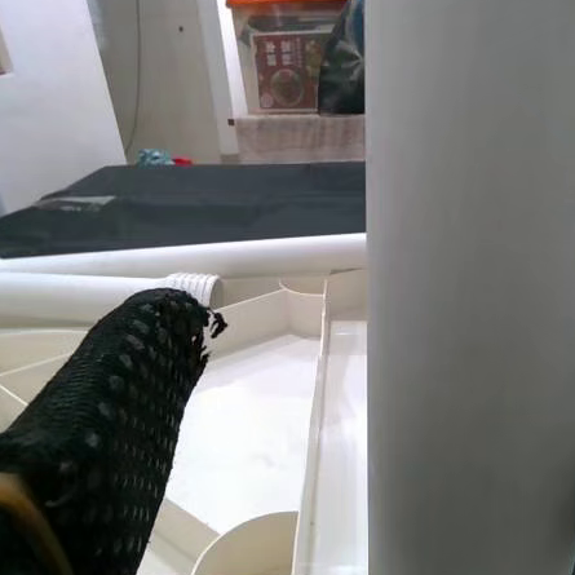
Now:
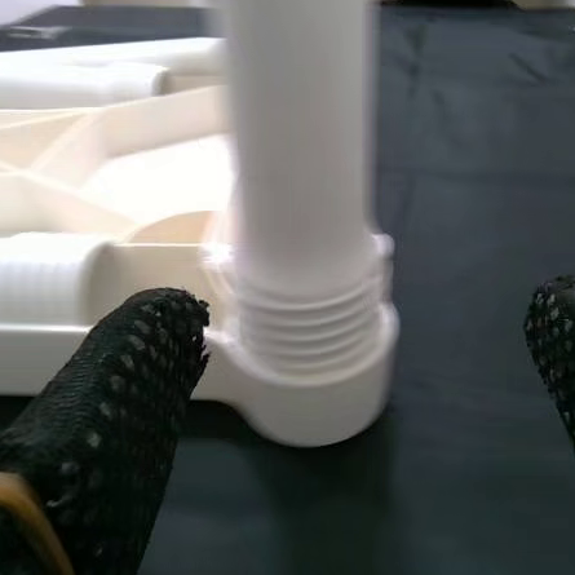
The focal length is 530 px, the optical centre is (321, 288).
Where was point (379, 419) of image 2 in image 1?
out of view
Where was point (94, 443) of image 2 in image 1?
on the gripper
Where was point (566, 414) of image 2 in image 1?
on the gripper
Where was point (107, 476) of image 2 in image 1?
on the gripper
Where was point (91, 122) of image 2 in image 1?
hidden
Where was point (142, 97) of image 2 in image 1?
hidden
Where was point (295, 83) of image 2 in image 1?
out of view
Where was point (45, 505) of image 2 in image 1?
on the gripper
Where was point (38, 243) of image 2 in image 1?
out of view
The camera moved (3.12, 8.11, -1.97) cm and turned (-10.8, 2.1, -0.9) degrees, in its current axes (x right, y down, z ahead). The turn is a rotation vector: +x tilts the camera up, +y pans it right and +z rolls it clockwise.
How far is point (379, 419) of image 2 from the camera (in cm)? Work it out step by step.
In image 1: out of view, so can't triangulate
Estimated depth: about 19.0 cm
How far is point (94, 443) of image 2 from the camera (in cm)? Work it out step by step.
In image 1: it moves with the camera, so can't triangulate
Estimated depth: about 5.9 cm
